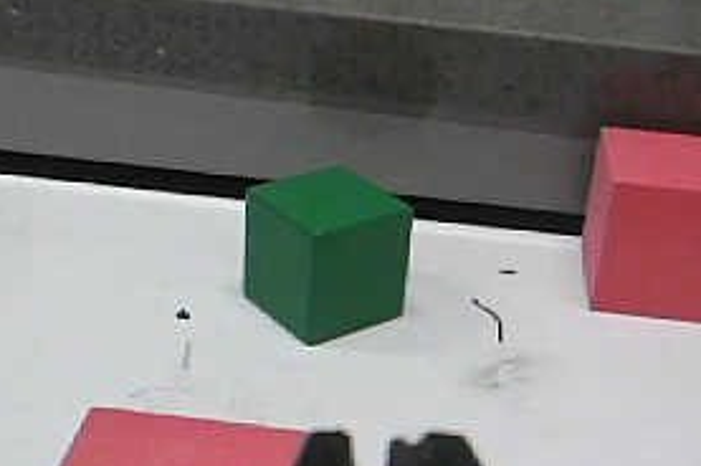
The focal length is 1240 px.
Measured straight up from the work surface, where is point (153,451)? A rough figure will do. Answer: Its height is 59 mm.
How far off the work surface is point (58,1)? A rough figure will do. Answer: Its height is 85 mm.
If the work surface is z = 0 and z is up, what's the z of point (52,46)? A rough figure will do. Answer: It's 64 mm up.
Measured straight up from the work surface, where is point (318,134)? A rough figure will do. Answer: Its height is 35 mm.
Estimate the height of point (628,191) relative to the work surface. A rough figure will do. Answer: Its height is 56 mm.
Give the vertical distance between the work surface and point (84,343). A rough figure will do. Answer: It's 0 mm up.
